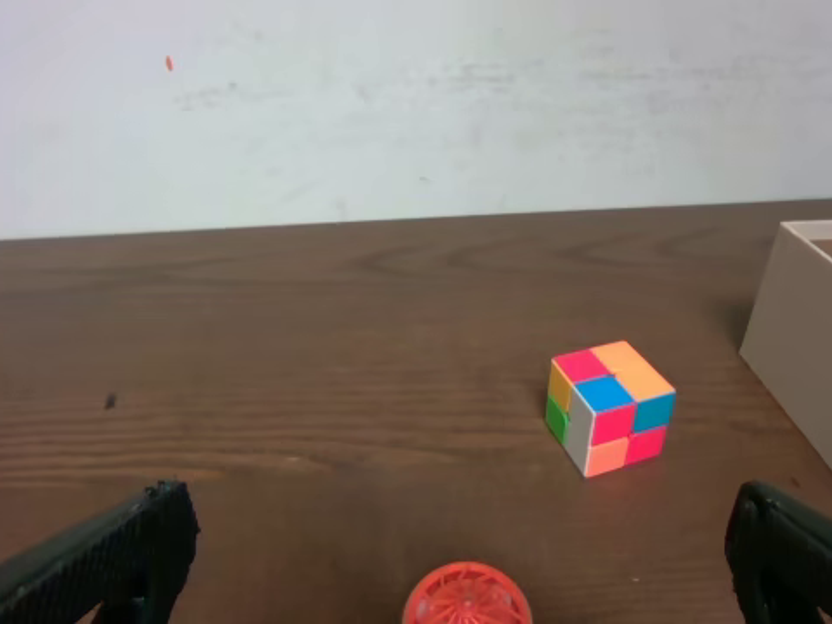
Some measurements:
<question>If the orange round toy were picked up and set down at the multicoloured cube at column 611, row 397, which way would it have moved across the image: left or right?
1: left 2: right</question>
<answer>2</answer>
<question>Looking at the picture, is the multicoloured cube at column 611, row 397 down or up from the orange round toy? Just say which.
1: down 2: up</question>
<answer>2</answer>
